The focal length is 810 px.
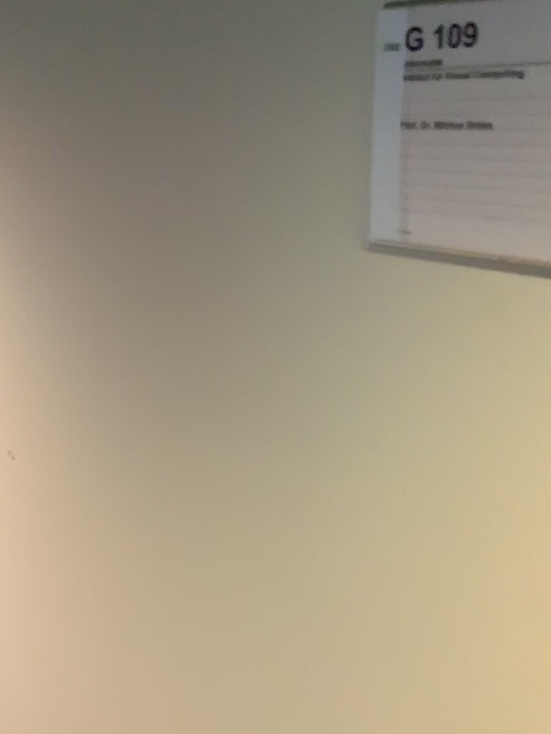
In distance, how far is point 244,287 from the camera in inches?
36.2

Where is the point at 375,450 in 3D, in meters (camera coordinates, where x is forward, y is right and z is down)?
(0.83, 0.10, 0.08)

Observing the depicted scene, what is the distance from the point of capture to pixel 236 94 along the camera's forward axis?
2.83ft

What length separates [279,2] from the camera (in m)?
0.79

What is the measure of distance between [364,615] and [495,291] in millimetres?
397

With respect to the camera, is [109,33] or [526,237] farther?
[109,33]

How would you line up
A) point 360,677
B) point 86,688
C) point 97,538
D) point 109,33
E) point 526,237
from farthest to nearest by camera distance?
1. point 86,688
2. point 97,538
3. point 109,33
4. point 360,677
5. point 526,237

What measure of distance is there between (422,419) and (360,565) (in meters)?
0.20

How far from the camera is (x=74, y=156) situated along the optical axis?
1.10 meters

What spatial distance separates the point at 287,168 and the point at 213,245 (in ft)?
0.49

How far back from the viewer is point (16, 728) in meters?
1.62

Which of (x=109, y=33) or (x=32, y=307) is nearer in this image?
(x=109, y=33)

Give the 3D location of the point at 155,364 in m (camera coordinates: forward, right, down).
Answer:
(1.07, -0.16, 0.00)

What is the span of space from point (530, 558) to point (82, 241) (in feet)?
2.37

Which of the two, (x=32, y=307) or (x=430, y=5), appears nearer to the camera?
(x=430, y=5)

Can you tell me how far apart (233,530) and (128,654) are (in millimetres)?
377

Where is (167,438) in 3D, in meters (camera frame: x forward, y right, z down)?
(1.08, -0.14, 0.09)

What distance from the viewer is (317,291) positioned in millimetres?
843

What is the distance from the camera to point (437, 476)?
30.9 inches

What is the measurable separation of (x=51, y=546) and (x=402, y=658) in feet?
2.35

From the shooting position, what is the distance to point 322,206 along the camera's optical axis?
815 mm

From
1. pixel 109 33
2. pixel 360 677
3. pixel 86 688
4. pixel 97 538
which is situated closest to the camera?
pixel 360 677

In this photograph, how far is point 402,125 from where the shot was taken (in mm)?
722
